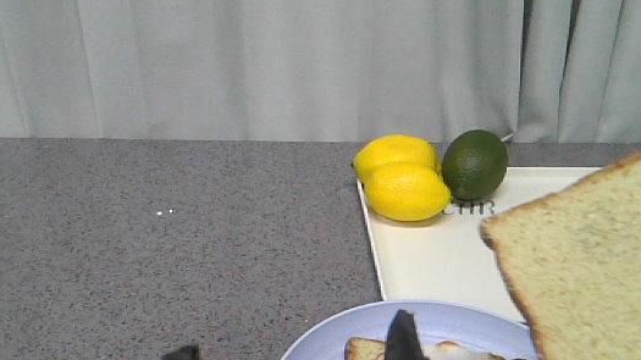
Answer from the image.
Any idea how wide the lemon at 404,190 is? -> Approximately 2.2 inches.
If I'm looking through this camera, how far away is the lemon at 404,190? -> 22.5 inches.
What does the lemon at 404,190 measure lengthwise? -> About 3.2 inches.
